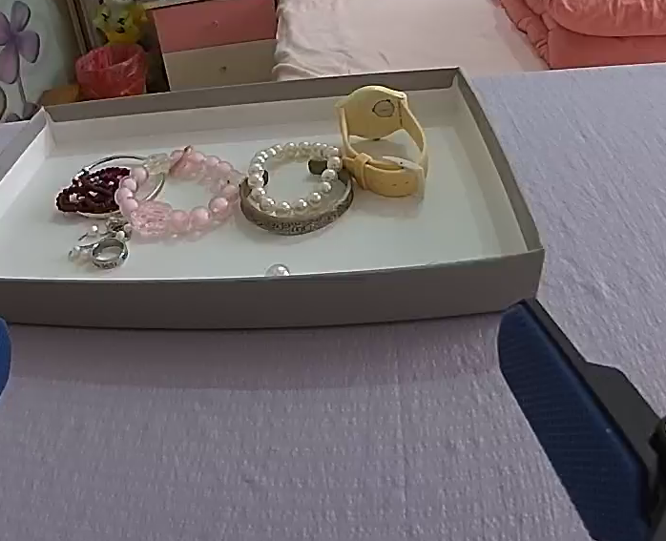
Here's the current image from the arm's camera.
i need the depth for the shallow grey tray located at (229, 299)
25.8 cm

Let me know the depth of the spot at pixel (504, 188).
30.5 cm

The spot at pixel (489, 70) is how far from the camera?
115.8 cm

